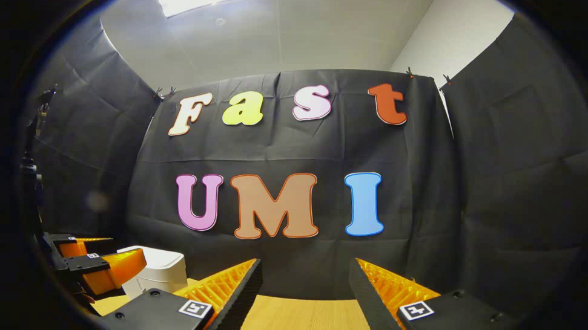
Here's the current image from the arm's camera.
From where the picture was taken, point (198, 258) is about 75 cm away.
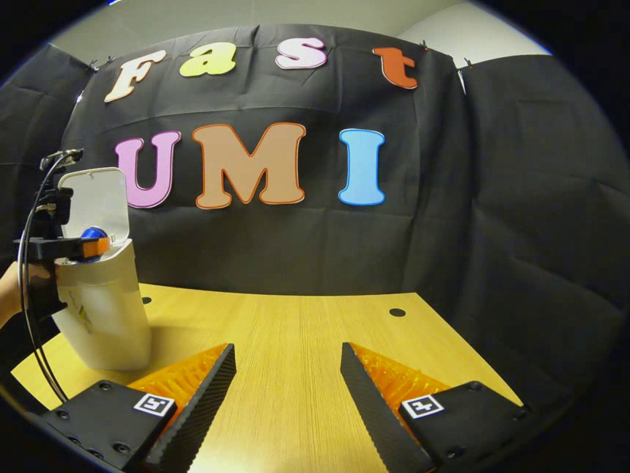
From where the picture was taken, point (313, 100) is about 67 cm away.
